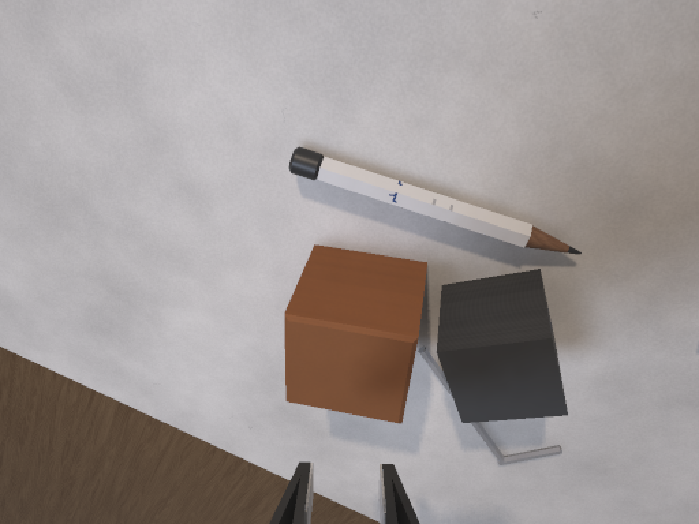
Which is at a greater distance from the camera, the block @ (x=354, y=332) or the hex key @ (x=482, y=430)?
My answer is the hex key.

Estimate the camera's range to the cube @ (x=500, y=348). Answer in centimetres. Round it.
15 cm.

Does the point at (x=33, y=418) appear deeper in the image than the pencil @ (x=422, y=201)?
yes

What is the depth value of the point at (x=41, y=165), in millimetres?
It's roughly 189 mm from the lens.

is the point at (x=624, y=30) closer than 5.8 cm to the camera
no

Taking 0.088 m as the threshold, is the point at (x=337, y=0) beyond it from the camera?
yes

